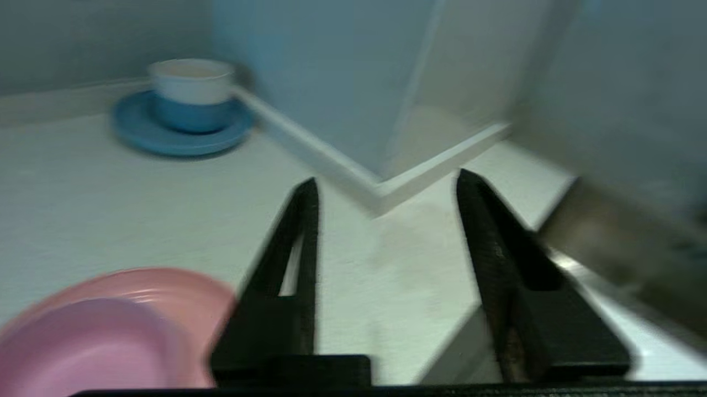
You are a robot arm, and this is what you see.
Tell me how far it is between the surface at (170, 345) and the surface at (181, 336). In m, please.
It's about 0.011 metres.
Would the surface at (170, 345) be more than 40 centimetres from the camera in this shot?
no
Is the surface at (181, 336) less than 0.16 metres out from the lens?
no
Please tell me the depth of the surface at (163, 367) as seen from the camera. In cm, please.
The camera is 29.0 centimetres from the surface at (163, 367).
